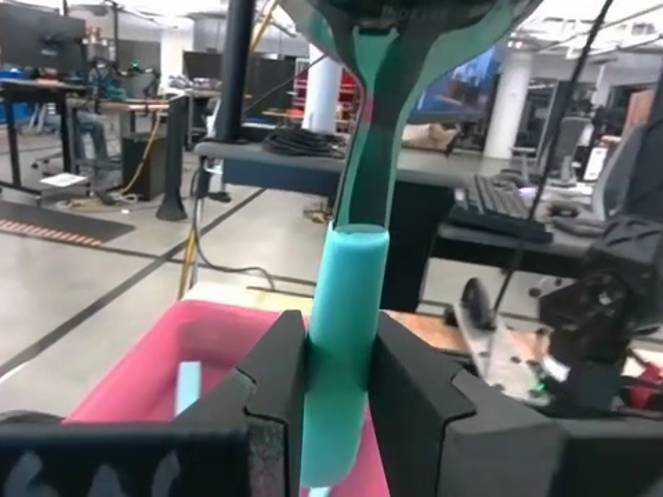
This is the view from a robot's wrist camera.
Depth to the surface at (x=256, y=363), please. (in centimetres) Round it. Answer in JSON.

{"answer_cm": 8}

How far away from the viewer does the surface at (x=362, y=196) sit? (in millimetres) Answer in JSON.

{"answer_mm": 88}

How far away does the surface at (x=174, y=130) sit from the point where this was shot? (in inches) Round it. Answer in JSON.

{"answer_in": 137}

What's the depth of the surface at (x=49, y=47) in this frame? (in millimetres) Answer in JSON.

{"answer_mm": 3294}

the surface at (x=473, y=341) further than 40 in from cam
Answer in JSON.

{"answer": false}

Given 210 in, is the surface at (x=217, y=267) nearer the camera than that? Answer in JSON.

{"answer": true}

